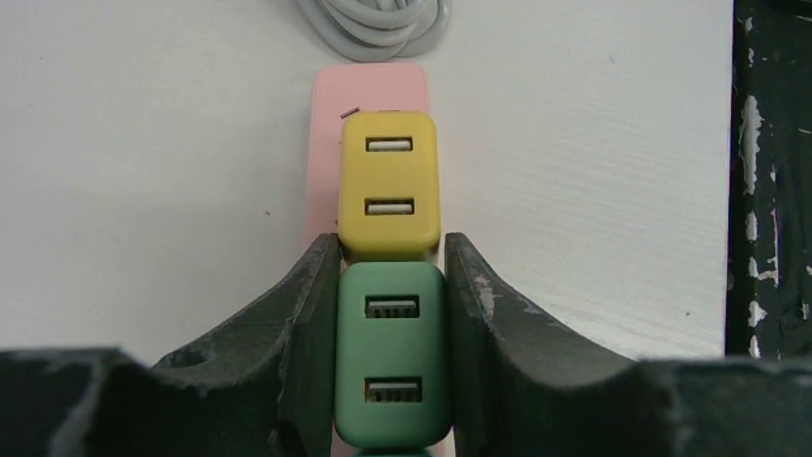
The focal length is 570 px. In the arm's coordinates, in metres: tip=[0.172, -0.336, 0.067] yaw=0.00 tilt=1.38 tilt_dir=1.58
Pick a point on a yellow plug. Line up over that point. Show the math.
Yellow plug: at (387, 143)
Spot straight below the gripper: (395, 245)
Offset right in the picture ~ -0.001 m
Offset up in the picture ~ 0.024 m
Picture right, in the arm's axes = (cos(yaw), sin(yaw)) = (cos(0.00), sin(0.00)) = (1.000, 0.000)
Picture up, in the arm's axes = (-sin(yaw), cos(yaw)) = (0.000, 1.000)
Move = offset right * picture right + offset up * picture up = -0.001 * (1.000, 0.000) + 0.024 * (0.000, 1.000) = (-0.001, 0.024) m
Target = tip + move = (0.172, -0.336) + (-0.001, 0.024) = (0.171, -0.312) m
Length of the move = sqrt((-0.001)**2 + 0.024**2) = 0.024 m
Lined up before the move (within 0.02 m)? 0.024 >= 0.02, so no
